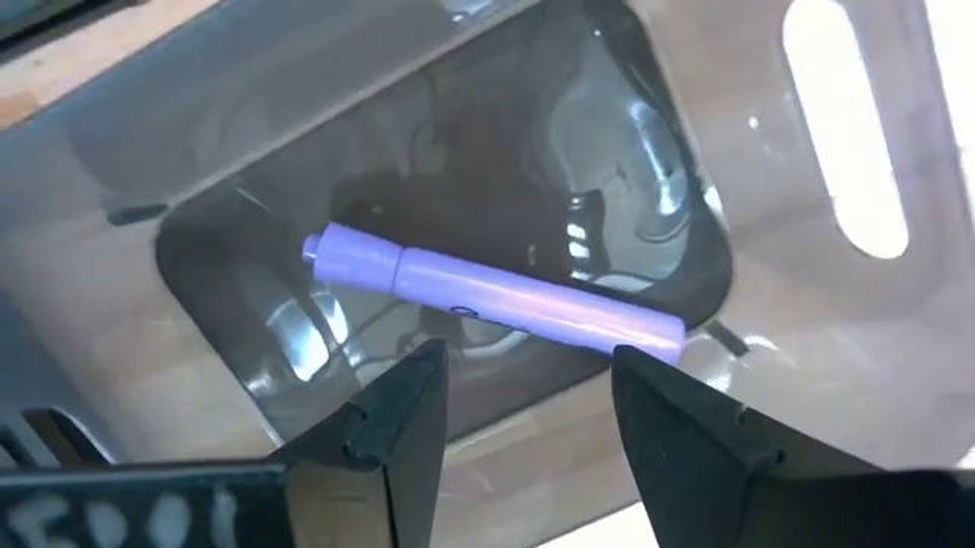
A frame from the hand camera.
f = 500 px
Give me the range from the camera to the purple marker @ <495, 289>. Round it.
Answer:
about 16 cm
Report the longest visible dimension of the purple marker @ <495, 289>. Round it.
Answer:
about 13 cm
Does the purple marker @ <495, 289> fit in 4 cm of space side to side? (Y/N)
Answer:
Y
